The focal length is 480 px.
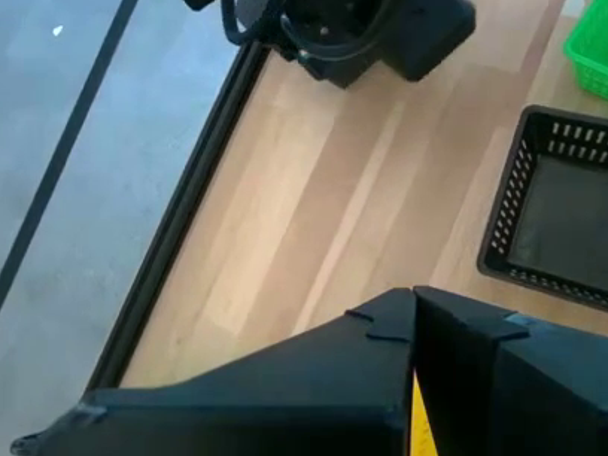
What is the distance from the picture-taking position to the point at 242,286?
1.509ft

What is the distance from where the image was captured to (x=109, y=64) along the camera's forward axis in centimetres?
172.6

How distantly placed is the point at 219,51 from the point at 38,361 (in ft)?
3.686

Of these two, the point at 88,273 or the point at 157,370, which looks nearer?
the point at 157,370

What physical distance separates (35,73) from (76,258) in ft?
2.434

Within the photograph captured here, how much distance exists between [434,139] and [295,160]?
13.1 cm

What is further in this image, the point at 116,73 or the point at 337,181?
the point at 116,73

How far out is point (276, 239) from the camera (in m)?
0.454

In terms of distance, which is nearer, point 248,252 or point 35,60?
point 248,252

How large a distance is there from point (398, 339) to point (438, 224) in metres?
0.345

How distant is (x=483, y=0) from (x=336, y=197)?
22.0 cm

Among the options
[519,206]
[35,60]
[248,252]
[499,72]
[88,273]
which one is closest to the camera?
[519,206]

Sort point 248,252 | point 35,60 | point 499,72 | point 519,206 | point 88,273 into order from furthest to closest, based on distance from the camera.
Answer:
point 35,60 > point 88,273 > point 248,252 > point 499,72 > point 519,206

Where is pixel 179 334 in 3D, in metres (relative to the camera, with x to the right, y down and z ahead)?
(-0.117, 0.102, 0.479)

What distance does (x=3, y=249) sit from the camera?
1.752m

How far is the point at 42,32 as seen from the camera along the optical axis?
74.27 inches

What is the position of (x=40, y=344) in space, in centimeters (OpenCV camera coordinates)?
(-81.7, 36.7, 160.7)

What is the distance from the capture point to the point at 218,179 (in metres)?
0.491

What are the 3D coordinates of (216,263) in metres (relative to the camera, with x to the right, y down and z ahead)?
(-0.082, 0.034, 0.475)

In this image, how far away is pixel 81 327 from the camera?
1556mm

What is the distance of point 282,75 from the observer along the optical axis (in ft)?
1.585

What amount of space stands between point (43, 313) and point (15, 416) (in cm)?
32.1

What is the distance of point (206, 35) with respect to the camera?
1587 mm
